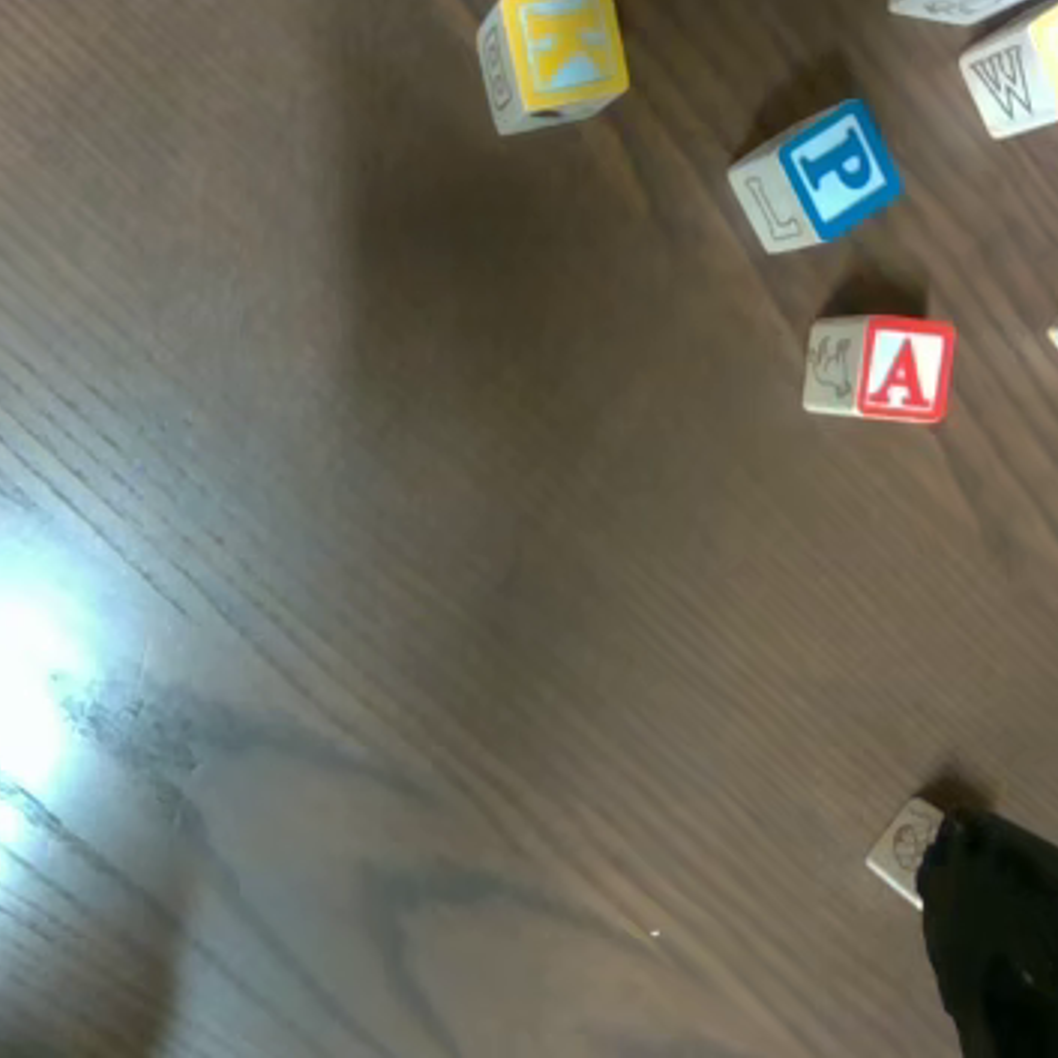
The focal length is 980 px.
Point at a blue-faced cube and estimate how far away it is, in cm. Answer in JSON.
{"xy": [813, 184], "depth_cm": 27.1}
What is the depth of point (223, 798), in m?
0.299
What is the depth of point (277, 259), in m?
0.277
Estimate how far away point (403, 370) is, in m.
0.288
